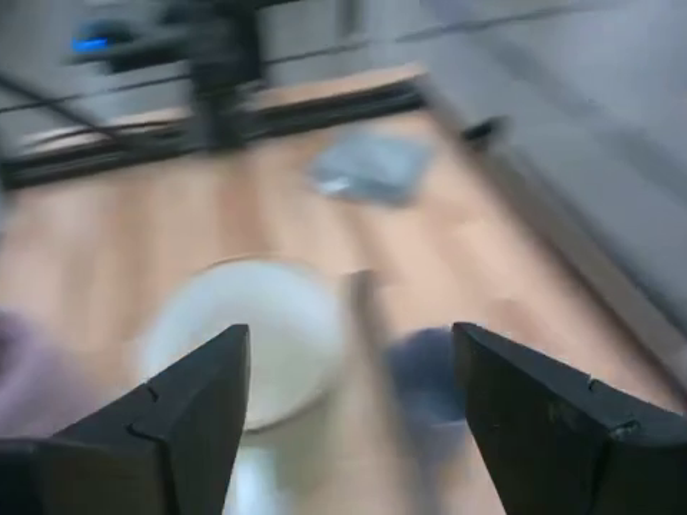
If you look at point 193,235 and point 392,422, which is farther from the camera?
point 193,235

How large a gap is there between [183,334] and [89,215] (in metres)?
0.570

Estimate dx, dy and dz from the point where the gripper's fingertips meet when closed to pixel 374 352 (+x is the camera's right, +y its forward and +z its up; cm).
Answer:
(3.0, 39.0, -8.2)

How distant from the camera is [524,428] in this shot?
0.257 ft

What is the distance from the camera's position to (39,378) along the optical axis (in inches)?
8.63

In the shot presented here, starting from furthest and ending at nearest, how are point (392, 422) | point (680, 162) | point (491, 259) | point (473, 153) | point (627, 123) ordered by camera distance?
point (627, 123) > point (680, 162) > point (473, 153) > point (491, 259) > point (392, 422)

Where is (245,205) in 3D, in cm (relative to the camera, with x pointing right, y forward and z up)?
(-14.5, 67.4, 7.7)

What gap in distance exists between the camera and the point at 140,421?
6.0 cm

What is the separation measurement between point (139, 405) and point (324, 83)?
35.51 inches

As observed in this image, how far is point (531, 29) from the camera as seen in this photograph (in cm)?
306.5

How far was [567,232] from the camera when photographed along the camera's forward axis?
615 millimetres

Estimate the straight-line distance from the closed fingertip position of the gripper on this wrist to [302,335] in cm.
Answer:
10.1

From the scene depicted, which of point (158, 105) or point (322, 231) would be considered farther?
point (158, 105)

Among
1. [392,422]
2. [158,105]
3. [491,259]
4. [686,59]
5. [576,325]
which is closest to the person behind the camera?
[392,422]

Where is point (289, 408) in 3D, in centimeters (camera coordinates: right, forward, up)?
(-2.2, 18.7, -6.1)

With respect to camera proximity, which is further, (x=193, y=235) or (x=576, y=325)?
(x=193, y=235)

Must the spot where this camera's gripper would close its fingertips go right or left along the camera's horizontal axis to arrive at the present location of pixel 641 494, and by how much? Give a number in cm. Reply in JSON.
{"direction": "right", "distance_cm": 3.3}

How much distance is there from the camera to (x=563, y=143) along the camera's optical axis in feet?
7.215

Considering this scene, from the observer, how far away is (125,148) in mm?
753

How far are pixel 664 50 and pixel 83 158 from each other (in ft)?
10.473

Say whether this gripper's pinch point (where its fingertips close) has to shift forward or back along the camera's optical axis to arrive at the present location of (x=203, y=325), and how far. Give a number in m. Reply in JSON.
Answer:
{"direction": "forward", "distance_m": 0.097}

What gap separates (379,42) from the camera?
308.0cm

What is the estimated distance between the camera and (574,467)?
67 millimetres

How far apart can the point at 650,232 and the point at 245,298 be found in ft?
6.435

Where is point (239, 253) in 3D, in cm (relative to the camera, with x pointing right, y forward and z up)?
(-13.8, 60.5, 0.5)

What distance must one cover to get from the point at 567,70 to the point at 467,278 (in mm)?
2598

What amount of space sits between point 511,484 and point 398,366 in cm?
32.7
